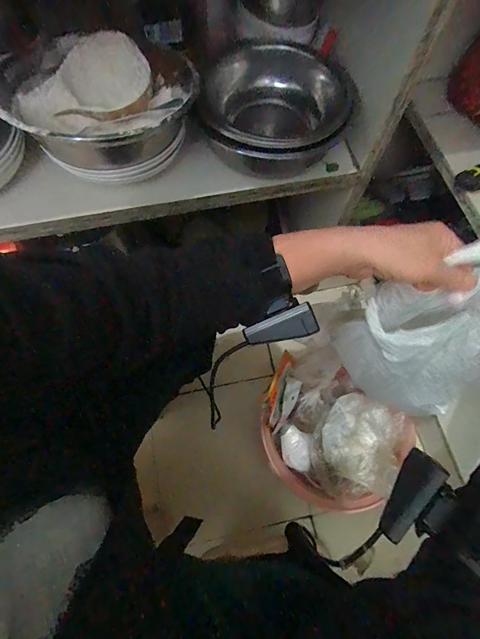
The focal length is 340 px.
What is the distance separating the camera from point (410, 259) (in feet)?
0.999

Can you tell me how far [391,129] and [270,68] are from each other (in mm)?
207

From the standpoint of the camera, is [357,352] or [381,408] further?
[381,408]

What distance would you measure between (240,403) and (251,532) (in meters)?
0.262

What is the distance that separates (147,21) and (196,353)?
1.808 feet

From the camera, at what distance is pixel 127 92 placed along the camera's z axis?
456 mm

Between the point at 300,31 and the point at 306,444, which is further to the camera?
the point at 306,444

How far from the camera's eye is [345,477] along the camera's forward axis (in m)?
0.639

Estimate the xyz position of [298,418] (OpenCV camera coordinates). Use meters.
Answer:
(0.116, 0.196, 0.677)

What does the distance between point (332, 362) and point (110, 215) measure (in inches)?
18.38

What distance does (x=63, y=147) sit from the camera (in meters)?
0.391

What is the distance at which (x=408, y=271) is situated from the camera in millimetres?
308

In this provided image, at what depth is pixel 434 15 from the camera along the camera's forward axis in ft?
1.138

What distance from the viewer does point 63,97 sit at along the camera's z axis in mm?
448

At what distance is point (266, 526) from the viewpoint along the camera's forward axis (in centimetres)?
69.7

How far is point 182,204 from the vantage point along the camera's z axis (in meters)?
0.509

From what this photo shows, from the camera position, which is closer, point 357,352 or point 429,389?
point 429,389

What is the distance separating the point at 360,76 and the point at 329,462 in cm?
61.6

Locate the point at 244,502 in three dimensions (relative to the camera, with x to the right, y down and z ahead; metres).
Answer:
(0.010, 0.387, 0.723)

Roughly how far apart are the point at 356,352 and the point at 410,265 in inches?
7.59

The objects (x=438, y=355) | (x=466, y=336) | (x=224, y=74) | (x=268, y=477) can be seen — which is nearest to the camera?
(x=466, y=336)

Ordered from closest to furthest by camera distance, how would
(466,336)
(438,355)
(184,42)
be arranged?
(466,336), (438,355), (184,42)

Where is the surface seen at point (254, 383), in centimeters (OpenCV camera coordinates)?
(3.4, 15.1, 81.0)
